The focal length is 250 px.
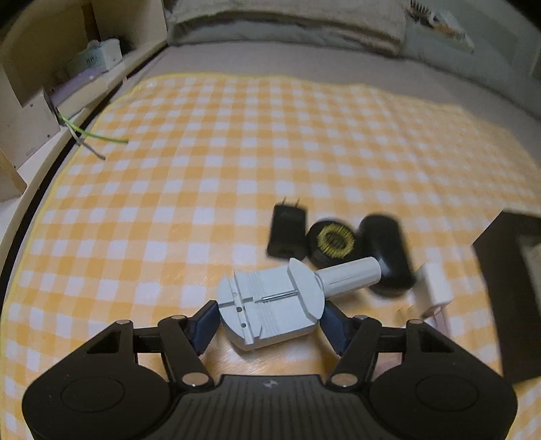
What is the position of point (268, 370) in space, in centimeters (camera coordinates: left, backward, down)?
(0.1, -16.0, 8.5)

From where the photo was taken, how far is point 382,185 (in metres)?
0.272

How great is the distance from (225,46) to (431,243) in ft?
2.273

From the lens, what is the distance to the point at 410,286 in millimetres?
185

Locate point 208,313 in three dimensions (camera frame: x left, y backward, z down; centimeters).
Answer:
(3.1, -12.1, 3.4)

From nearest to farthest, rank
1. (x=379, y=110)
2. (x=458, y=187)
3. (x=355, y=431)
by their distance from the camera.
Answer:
(x=355, y=431) → (x=458, y=187) → (x=379, y=110)

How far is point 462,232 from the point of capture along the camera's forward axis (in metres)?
0.239

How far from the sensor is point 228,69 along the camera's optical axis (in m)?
0.425

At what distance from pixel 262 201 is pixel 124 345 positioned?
191mm

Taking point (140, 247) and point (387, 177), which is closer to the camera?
point (140, 247)

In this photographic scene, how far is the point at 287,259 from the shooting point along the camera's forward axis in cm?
21.0

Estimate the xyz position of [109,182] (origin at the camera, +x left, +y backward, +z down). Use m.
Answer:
(0.184, -0.239, -0.073)

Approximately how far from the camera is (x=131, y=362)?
0.063m

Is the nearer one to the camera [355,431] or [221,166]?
[355,431]

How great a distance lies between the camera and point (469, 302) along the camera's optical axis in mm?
193

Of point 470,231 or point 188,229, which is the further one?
point 470,231

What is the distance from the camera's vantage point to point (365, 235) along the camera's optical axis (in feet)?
0.681

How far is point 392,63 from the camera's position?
1.798ft

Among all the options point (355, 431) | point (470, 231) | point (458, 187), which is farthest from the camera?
point (458, 187)

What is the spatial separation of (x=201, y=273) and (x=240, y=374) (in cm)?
8.3

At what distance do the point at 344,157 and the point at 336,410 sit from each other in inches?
11.75

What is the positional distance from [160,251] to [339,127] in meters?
0.297

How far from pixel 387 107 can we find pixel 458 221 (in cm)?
25.5
